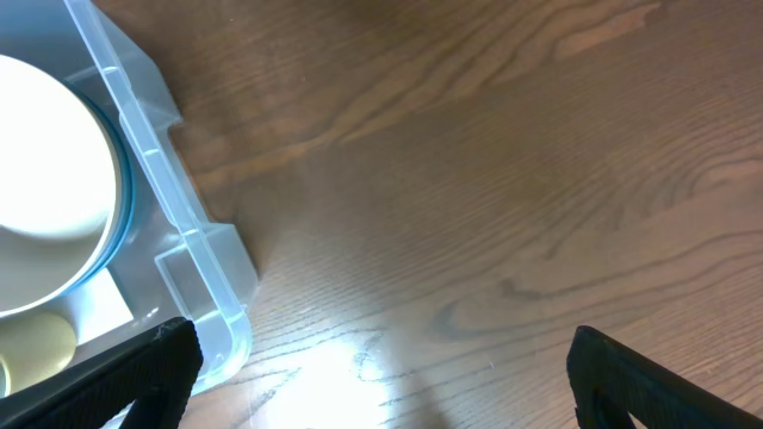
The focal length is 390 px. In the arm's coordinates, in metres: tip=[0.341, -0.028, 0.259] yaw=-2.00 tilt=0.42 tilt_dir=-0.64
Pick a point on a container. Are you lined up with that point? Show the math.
Container: at (181, 269)
Where the gripper would land: (352, 246)
Gap right in the image ≈ -0.152 m
Gap up in the image ≈ -0.020 m
Image right, in the arm's axes = (cos(yaw), sin(yaw)) = (cos(-2.00), sin(-2.00)) = (-0.416, -0.909)
Image up, in the arm's axes = (-sin(yaw), cos(yaw)) = (0.909, -0.416)
Move = gap right × image right + gap up × image up = -0.152 × (-0.416, -0.909) + (-0.020) × (0.909, -0.416) = (0.045, 0.146) m
Goal = tip + move = (0.341, -0.028) + (0.045, 0.146) = (0.386, 0.118) m
Length of the move = √(0.045² + 0.146²) = 0.153 m
Lined up (within 0.02 m)? 0.153 ≥ 0.02, so no
